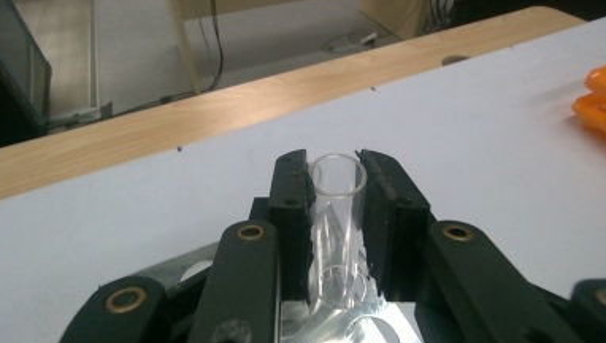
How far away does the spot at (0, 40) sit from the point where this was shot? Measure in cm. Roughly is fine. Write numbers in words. one hundred seventeen centimetres
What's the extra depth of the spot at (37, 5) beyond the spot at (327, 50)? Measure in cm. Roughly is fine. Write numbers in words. sixty-five centimetres
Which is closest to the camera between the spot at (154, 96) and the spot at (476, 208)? the spot at (476, 208)
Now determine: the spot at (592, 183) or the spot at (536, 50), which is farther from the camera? the spot at (536, 50)
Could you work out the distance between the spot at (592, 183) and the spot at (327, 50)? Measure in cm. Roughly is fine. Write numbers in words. one hundred sixty-seven centimetres
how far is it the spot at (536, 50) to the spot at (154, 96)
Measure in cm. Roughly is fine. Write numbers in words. one hundred fifty-three centimetres
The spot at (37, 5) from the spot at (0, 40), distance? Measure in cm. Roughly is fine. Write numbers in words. one hundred seventy-two centimetres
